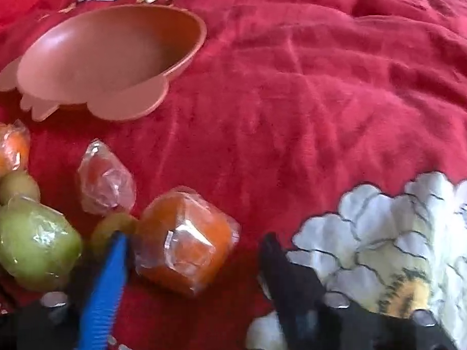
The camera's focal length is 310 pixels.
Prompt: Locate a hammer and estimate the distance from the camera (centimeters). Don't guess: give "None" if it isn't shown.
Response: None

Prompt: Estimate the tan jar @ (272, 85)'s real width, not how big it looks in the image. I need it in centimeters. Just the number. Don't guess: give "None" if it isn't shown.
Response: None

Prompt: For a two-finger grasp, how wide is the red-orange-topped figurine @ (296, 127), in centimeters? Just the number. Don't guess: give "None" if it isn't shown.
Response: None

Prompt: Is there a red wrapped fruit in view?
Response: Yes

